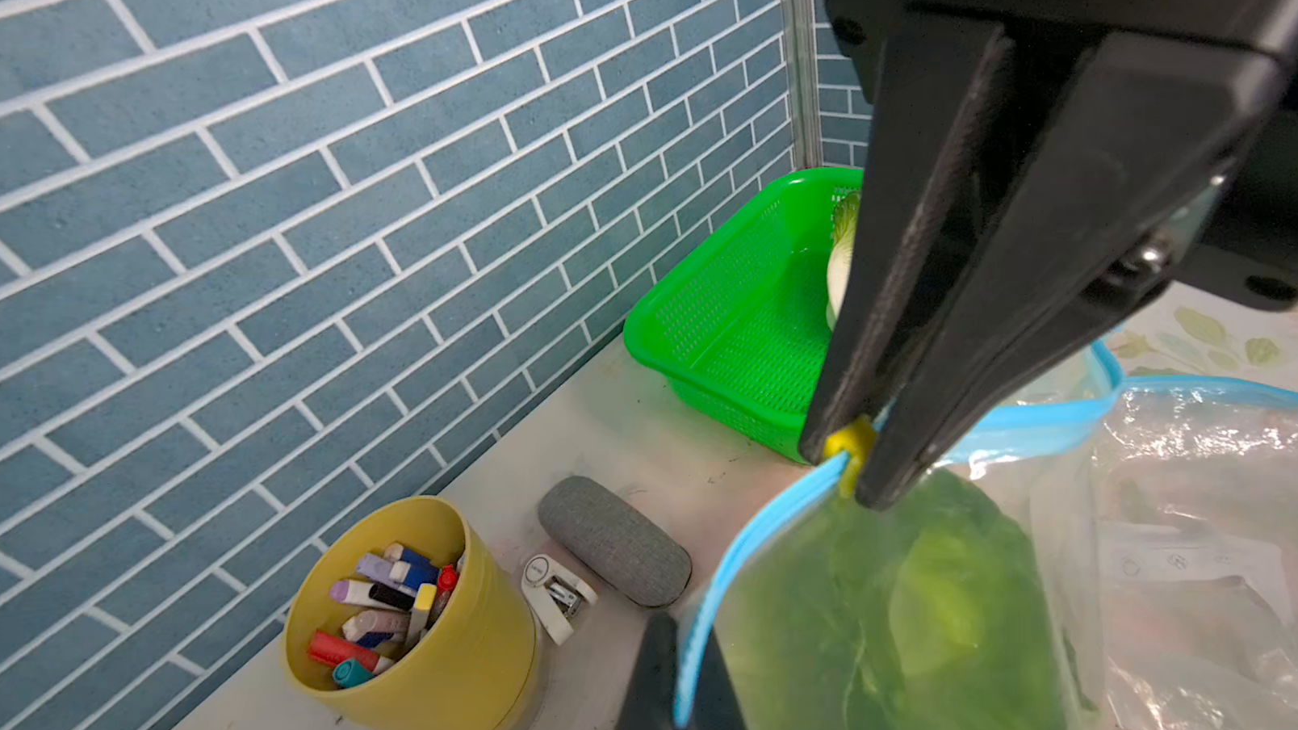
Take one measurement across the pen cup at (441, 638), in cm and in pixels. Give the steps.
Physical size ~ 16.8 cm
Edge pixels: (318, 562), (533, 695)
Size in pixels = sqrt((533 - 318)**2 + (695 - 562)**2) = 253 px
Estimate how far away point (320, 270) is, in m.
0.46
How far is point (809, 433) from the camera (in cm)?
10.9
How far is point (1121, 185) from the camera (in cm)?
7.2
